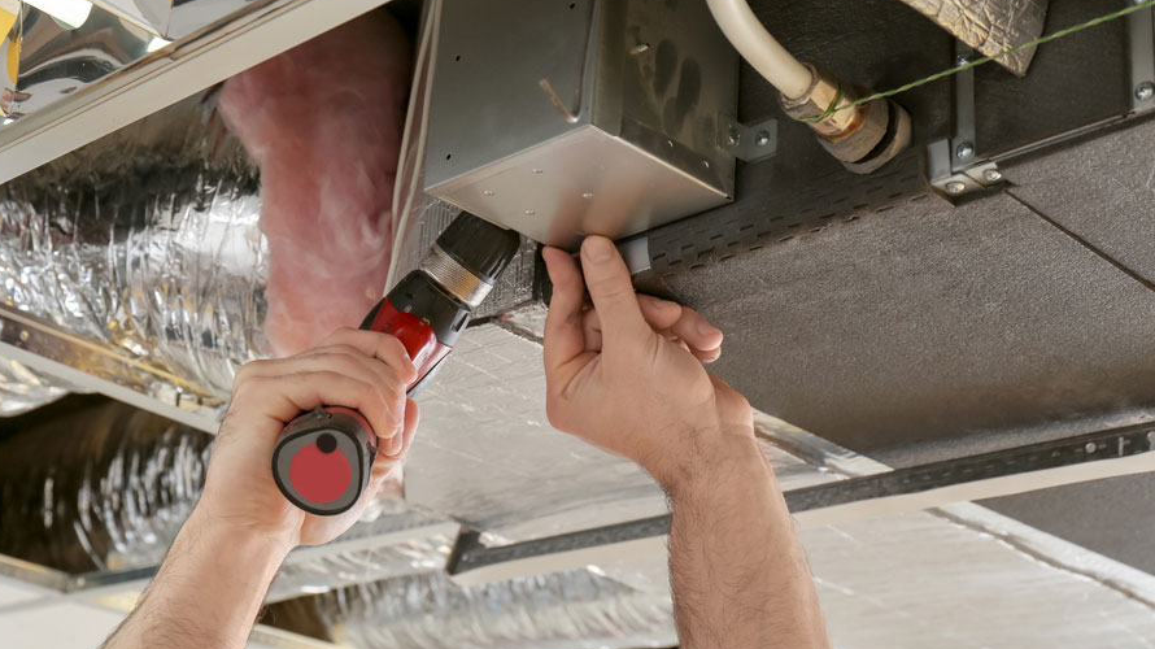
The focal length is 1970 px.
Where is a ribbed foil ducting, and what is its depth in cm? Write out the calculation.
Pixel: (497, 619)
Opposite edges: (321, 619), (671, 617)
Apparent size = √((671 - 321)² + (619 - 617)²) = 350 px
Actual size ≈ 38.0 cm
Distance = focal length · actual size / apparent size = 1970 · 38.0 / 350 = 213.9 cm
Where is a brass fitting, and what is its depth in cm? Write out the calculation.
Pixel: (851, 122)
Opposite edges: (781, 96), (902, 149)
Apparent size = √((902 - 781)² + (149 - 96)²) = 132 px
Actual size ≈ 7.4 cm
Distance = focal length · actual size / apparent size = 1970 · 7.4 / 132 = 110.4 cm
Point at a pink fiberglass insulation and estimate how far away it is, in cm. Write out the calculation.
Pixel: (326, 170)
Opposite edges: (308, 347), (336, 27)
Apparent size = √((336 - 308)² + (347 - 27)²) = 321 px
Actual size ≈ 22.8 cm
Distance = focal length · actual size / apparent size = 1970 · 22.8 / 321 = 139.9 cm
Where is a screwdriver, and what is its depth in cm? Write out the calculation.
Pixel: (427, 338)
Opposite edges: (295, 504), (492, 223)
Apparent size = √((492 - 295)² + (504 - 223)²) = 343 px
Actual size ≈ 21.5 cm
Distance = focal length · actual size / apparent size = 1970 · 21.5 / 343 = 123.5 cm
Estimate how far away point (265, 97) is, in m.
1.402
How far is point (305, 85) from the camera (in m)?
1.412
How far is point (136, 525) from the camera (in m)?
1.967
